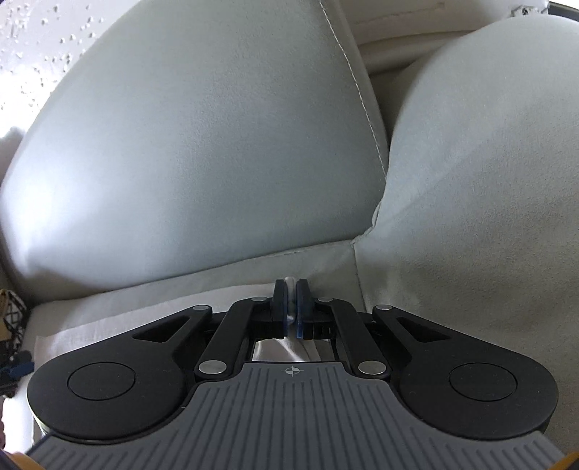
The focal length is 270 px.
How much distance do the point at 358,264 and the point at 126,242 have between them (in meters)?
0.171

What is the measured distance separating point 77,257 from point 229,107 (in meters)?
0.215

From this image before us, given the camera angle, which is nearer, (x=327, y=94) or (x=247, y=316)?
(x=247, y=316)

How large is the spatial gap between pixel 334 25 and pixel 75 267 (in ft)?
0.987

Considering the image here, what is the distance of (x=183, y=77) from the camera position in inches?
4.66

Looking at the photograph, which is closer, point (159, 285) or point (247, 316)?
point (247, 316)

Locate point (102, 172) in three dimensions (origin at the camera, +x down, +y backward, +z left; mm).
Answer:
(-47, -153, 137)

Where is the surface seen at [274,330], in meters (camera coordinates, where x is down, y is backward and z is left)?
(0.033, -0.095, 0.008)

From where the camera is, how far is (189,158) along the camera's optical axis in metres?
0.141

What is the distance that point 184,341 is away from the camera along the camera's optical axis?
0.070 metres

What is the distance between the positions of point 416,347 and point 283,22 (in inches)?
5.64

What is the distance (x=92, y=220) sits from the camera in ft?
0.573

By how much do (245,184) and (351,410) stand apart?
0.434 ft

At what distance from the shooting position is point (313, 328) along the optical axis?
9.7 cm

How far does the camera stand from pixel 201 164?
0.469 feet

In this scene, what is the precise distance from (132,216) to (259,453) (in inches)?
6.95

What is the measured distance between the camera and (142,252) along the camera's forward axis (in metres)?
0.185

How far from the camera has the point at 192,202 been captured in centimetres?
15.9

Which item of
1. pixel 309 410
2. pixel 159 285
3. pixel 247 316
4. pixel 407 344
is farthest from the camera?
pixel 159 285

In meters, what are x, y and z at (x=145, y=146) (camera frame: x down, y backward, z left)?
(-0.056, -0.139, 0.091)

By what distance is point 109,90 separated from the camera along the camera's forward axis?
12.7 centimetres

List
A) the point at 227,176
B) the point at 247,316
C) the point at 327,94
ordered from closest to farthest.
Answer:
the point at 247,316
the point at 327,94
the point at 227,176

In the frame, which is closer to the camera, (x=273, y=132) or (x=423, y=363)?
(x=423, y=363)
